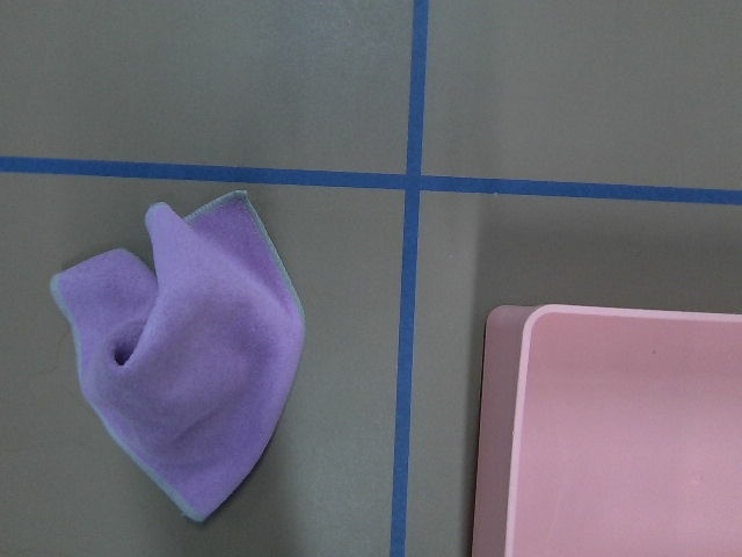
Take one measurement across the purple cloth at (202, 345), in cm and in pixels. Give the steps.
True size ≈ 15.2 cm
Opposite edges: (101, 418), (290, 282)
Apparent size = √((290 - 101)² + (418 - 282)²) = 233 px
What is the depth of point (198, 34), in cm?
35.2
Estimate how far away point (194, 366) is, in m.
0.30
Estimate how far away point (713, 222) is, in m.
0.37
